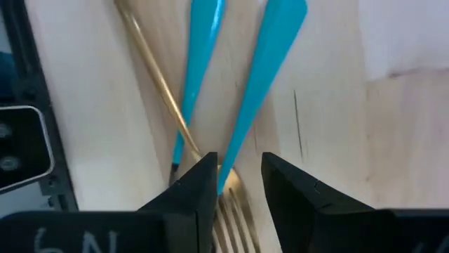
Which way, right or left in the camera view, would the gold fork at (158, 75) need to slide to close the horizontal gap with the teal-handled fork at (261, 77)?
right
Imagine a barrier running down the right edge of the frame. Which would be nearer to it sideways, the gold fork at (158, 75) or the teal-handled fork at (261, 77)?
the teal-handled fork
